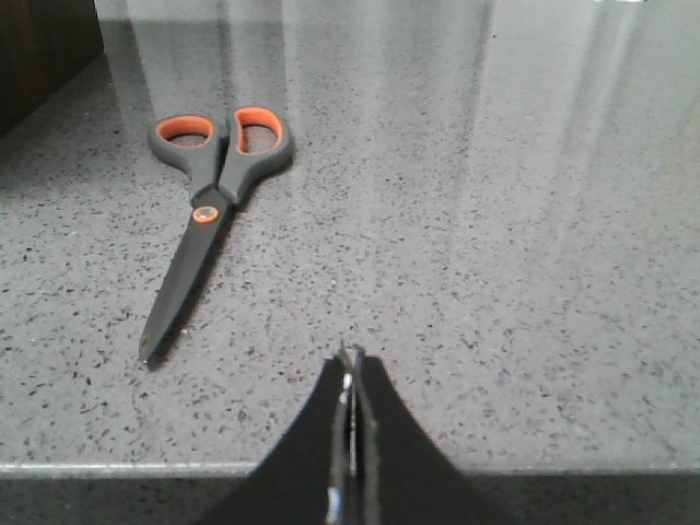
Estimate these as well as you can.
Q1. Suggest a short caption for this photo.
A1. Scissors on a speckled grey surface

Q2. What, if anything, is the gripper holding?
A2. The gripper does not appear to be holding anything.

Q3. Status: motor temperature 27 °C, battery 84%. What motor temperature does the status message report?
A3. The motor temperature is reported as 27 °C.

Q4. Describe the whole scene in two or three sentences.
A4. A pair of dark grey scissors with orange-lined handles lies on a speckled grey surface. The dark tip of a gripper reaches in from the bottom edge, and a dark object sits in the upper left corner. Much of the surface is otherwise empty.

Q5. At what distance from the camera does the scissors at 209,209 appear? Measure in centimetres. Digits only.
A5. 20.3

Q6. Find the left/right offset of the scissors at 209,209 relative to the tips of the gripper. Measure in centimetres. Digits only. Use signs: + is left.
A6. 5.4

